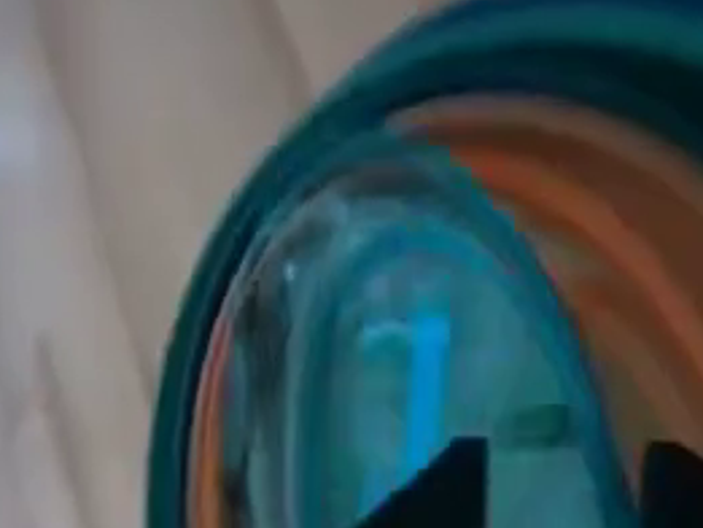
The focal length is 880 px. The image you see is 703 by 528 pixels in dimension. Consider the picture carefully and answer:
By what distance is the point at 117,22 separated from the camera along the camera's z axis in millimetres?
343

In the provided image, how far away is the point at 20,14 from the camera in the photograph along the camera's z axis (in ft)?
1.330

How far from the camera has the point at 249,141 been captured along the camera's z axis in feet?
0.915

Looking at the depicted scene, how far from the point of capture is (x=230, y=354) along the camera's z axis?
0.222m

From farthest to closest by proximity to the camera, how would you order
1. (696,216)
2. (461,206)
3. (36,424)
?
(36,424) → (461,206) → (696,216)

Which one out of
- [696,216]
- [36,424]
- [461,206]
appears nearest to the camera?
[696,216]

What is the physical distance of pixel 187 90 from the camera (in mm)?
306

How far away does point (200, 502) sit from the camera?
9.06 inches

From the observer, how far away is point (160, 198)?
1.039 ft

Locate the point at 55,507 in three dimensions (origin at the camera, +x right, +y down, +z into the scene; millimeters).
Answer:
(-119, 101, 374)

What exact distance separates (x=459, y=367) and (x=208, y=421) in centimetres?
8.1

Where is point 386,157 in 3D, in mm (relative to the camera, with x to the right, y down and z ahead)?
(8, -21, 183)

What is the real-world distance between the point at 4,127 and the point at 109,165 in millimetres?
97

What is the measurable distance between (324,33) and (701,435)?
0.539 feet

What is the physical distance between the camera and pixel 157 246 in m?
0.318

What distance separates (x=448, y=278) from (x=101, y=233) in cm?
20.6

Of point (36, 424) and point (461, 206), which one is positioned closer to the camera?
point (461, 206)

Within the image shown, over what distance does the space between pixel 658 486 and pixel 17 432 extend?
14.33 inches

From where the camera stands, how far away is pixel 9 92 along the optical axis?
0.412 m

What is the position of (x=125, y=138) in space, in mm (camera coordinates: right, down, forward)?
(-79, -44, 336)

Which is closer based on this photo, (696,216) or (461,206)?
(696,216)

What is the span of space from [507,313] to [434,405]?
2.8 centimetres
